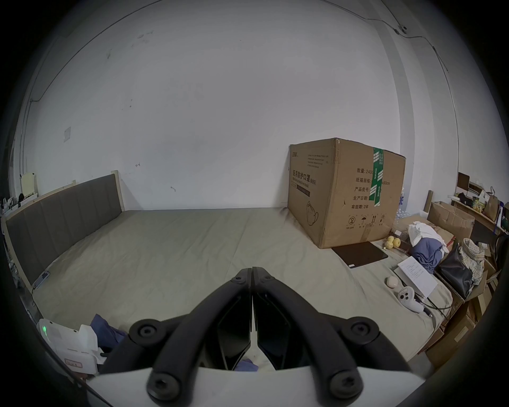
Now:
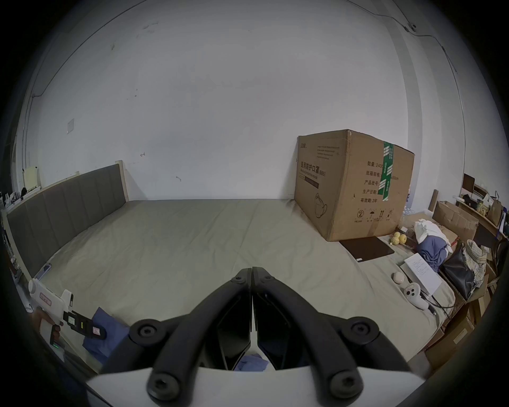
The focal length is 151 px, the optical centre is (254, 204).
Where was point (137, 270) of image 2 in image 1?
[133, 279]
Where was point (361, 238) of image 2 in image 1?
[353, 244]
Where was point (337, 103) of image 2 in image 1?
[328, 111]
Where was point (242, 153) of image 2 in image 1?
[235, 162]
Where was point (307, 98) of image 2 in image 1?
[298, 107]
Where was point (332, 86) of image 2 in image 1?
[323, 94]
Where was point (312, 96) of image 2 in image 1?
[303, 104]
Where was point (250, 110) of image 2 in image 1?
[242, 120]
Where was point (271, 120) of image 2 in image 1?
[263, 130]
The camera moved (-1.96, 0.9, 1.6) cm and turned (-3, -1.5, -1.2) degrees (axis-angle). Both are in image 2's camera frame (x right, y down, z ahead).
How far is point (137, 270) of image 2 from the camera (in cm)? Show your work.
In image 1: (133, 279)
Lens distortion: too large to triangulate
Depth by eye ≈ 40.5 cm
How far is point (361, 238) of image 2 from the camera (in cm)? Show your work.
In image 1: (353, 244)
Lens distortion: too large to triangulate
Depth by eye ≈ 63.7 cm
